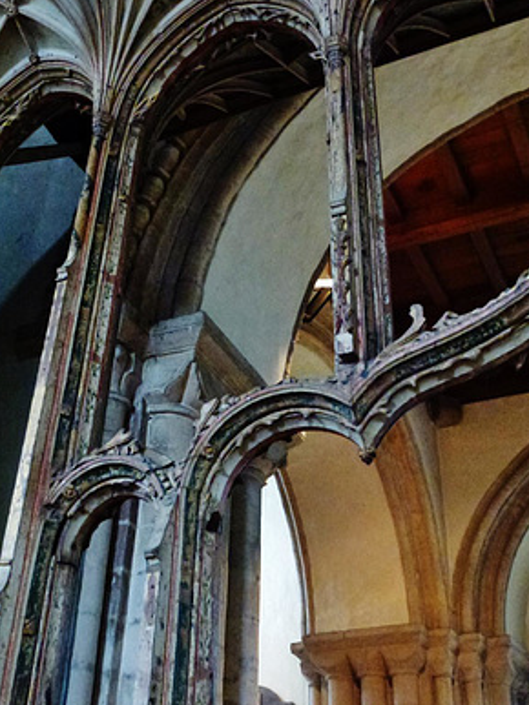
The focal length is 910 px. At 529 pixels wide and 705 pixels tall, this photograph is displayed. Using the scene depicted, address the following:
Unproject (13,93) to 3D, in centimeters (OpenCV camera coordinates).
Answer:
(-157, -162, 551)

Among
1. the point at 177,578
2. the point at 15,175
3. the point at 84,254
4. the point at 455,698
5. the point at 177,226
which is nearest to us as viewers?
the point at 177,578

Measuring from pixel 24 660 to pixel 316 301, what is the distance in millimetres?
5797

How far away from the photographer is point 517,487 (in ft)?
33.4

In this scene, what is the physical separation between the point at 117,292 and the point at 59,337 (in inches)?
15.1

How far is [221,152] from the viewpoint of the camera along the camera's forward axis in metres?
5.59

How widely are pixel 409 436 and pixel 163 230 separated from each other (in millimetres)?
5257

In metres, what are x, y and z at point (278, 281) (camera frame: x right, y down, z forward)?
(0.09, -0.46, 5.87)

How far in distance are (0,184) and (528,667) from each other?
744 cm

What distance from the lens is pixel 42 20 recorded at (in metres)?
5.37

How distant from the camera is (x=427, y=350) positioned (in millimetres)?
3452

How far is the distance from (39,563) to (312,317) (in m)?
5.71

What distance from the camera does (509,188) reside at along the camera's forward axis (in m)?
7.99

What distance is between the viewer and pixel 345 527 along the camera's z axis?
1012 centimetres

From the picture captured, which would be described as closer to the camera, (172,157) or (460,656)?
(172,157)

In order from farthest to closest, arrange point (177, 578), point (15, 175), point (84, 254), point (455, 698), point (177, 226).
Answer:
point (455, 698), point (15, 175), point (177, 226), point (84, 254), point (177, 578)

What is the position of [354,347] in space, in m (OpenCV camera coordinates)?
(0.35, -0.02, 3.63)

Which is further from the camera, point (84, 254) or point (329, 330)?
point (329, 330)

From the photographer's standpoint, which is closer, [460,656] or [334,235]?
[334,235]

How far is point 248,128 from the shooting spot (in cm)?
564

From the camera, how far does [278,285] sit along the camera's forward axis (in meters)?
5.87

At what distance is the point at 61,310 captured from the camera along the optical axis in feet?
14.1

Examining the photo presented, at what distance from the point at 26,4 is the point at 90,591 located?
3.50 meters
